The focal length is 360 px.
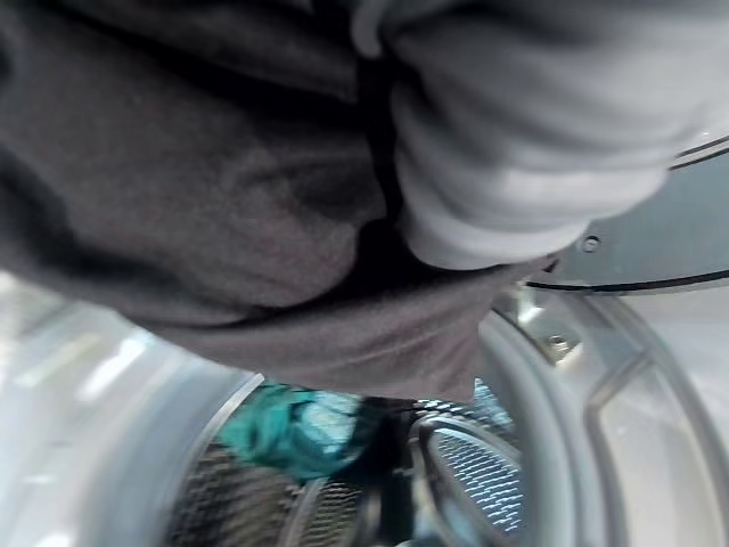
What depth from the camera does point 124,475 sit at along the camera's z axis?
0.275 m

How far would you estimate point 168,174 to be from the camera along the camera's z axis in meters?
0.063

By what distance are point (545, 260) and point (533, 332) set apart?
5.92 inches

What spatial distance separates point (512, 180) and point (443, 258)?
0.84 inches

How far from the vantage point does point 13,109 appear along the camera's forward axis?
57mm

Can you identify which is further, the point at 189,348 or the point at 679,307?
the point at 679,307

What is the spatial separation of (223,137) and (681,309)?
0.849 feet

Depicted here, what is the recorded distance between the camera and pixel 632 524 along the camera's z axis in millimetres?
154

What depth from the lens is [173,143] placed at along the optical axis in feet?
0.201

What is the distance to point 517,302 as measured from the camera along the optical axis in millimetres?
243

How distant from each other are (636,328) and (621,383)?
0.128 feet

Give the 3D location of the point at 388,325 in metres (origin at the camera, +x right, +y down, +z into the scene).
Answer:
(0.004, 0.007, 0.078)

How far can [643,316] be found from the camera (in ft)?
0.712

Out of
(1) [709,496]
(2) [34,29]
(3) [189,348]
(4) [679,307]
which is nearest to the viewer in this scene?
(2) [34,29]

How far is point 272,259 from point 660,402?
21.1 centimetres

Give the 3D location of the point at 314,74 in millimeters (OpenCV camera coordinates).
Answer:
(-10, -38, 62)

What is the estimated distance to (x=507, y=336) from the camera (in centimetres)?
24.3

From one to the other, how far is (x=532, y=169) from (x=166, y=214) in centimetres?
6.2

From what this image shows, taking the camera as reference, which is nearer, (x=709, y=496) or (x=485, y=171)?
(x=485, y=171)

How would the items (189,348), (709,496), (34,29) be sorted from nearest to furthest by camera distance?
(34,29), (189,348), (709,496)

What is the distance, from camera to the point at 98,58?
2.20 inches

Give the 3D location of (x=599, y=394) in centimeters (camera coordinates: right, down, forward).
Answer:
(12.7, 5.6, 19.8)

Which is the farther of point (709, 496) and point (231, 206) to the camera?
point (709, 496)
